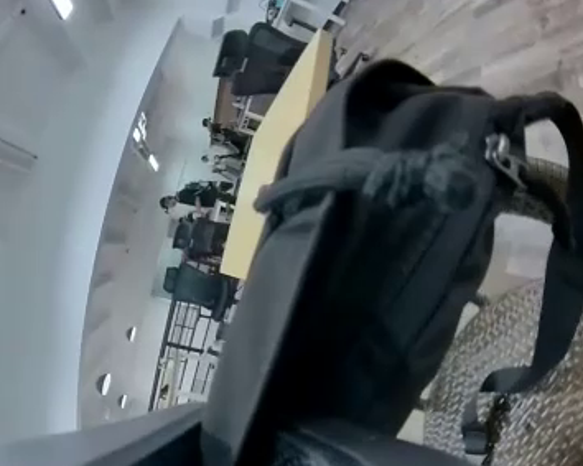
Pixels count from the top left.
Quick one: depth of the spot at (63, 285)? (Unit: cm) Depth: 233.9 cm.
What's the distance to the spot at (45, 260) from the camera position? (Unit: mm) Maybe 2250 mm.
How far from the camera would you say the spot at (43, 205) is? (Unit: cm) Looks like 227.9 cm.
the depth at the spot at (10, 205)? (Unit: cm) 200.6 cm or so.
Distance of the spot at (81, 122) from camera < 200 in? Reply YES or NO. YES.
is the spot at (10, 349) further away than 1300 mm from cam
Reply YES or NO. YES.
